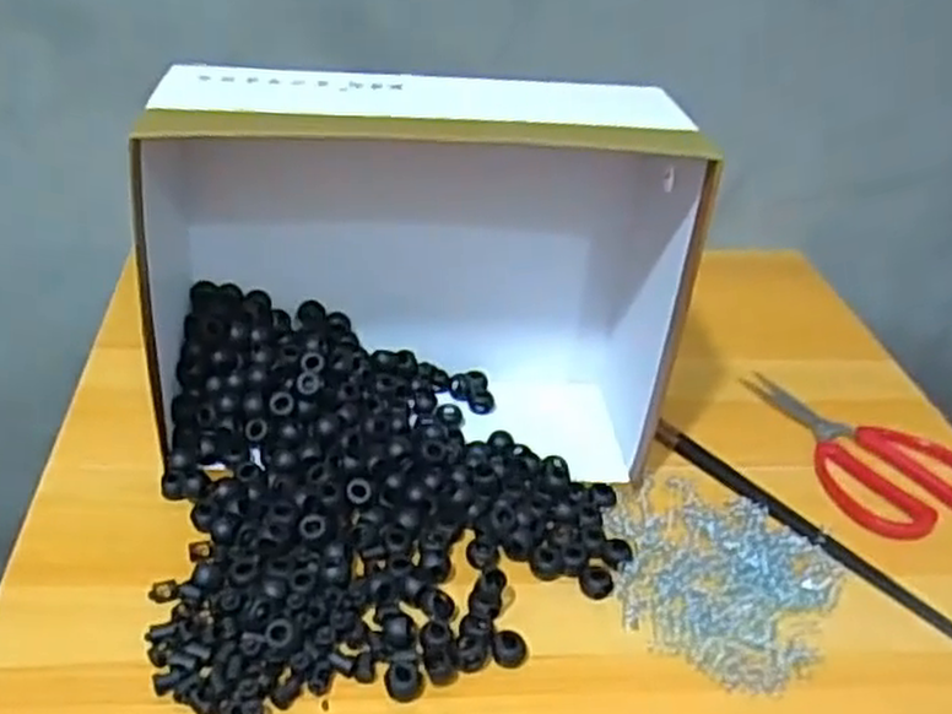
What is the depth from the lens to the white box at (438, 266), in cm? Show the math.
Opposite edges: (135, 251), (701, 251)
Real size across the view ≈ 34.2 cm
Apparent size = 701 - 135 = 566 px
Focal length ≈ 920 px
Distance from the camera = focal length × real size / apparent size = 920 × 34.2 / 566 = 55.6 cm
